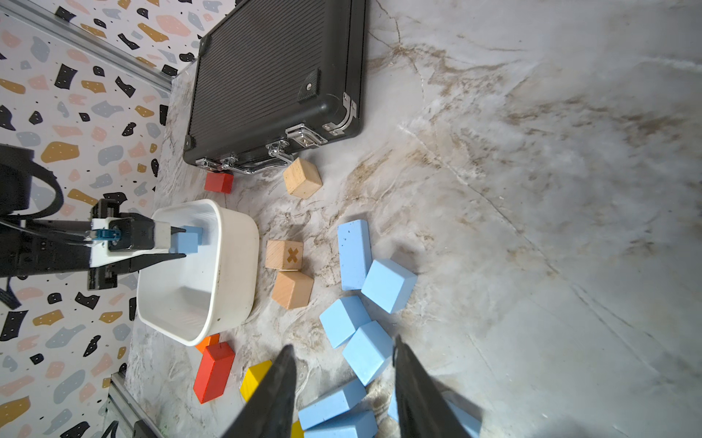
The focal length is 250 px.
Operator: open gripper how much for the red block at (x=218, y=354)?
Robot: About 1.5 in.
Operator: Of the blue block at (x=354, y=241) and the white bin, which sits deeper in the scene?
Robot: The white bin.
Operator: What gripper opening do I need for the blue block at (x=354, y=241)?
Robot: About 1.2 in.
Operator: Who is nearer to the camera, the red block at (x=218, y=354) or the yellow cube at (x=254, y=371)?
Robot: The yellow cube.
